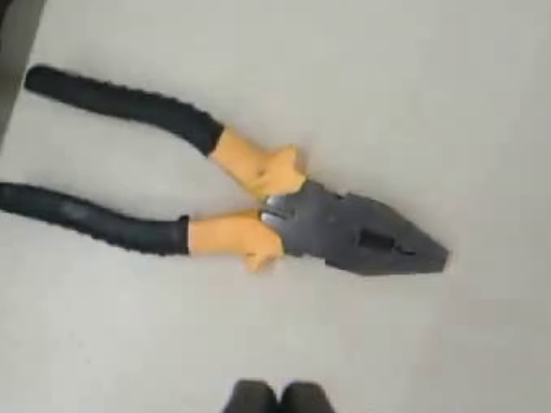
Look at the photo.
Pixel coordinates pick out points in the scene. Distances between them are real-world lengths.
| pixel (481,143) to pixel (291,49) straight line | 2.8 inches |
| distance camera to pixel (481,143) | 10.5 inches |
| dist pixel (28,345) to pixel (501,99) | 7.1 inches |
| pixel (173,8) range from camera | 10.9 inches |
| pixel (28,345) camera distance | 10.8 inches |
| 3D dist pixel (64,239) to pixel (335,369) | 4.1 inches |
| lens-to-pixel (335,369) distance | 10.5 inches |
